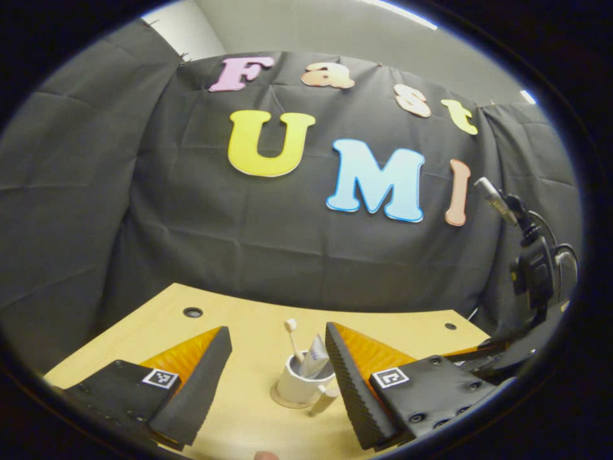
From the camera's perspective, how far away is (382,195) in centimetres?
81.8

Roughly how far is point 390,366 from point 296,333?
0.508 metres

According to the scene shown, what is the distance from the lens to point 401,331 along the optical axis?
1.831 ft

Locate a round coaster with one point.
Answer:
[282, 401]

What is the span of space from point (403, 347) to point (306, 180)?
77.9 centimetres

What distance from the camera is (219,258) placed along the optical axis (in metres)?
0.794

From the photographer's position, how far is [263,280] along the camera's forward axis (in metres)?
0.815

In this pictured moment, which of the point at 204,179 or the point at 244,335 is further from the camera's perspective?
the point at 204,179

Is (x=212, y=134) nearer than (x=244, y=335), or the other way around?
(x=244, y=335)

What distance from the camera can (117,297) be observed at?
2.219ft

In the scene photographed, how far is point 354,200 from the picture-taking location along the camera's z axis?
0.828 metres

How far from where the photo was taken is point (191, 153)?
2.535 ft

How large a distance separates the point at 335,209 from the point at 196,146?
715 mm

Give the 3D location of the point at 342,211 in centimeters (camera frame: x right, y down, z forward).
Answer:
(15.0, -8.5, 83.2)

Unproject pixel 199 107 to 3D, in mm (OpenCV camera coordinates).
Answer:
(-526, -741, 771)

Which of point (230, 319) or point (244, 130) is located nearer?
point (230, 319)

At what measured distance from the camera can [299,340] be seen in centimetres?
47.6

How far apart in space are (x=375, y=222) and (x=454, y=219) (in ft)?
1.447
